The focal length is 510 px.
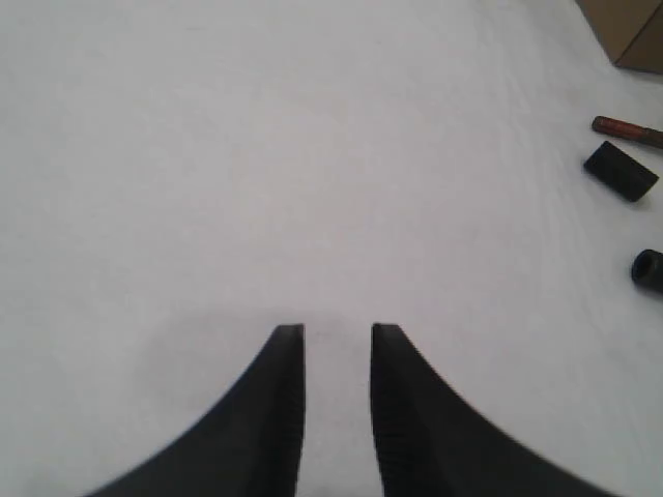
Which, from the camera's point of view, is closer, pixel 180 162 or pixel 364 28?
pixel 180 162

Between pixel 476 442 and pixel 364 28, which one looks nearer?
pixel 476 442

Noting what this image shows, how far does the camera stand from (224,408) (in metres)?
0.08

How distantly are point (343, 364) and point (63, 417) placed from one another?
0.305 ft

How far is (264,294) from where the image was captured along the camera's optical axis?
0.20 meters

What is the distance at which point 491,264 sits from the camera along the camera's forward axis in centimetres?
23.0

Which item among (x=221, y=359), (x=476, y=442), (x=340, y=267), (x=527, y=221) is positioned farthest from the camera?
(x=527, y=221)

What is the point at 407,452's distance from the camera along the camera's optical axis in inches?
3.02

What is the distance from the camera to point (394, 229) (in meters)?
0.23

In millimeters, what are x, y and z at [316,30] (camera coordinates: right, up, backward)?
(-9, 117, -307)

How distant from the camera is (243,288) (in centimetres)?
20.0

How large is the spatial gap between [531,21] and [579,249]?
0.635 feet

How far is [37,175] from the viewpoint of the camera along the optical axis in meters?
0.21

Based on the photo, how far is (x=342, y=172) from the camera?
0.805 feet

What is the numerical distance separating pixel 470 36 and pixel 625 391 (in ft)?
0.76

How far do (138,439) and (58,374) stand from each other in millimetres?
35

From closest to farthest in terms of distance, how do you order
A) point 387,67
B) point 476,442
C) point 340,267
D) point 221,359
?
point 476,442, point 221,359, point 340,267, point 387,67

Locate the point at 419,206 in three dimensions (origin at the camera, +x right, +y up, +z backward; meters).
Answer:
(0.041, 0.009, -0.242)

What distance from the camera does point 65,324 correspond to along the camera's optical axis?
0.588 ft

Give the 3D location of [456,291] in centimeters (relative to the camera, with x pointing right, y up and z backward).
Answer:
(5.3, -2.8, -21.8)

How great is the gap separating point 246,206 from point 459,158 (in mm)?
115

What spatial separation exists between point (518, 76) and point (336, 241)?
18.0cm
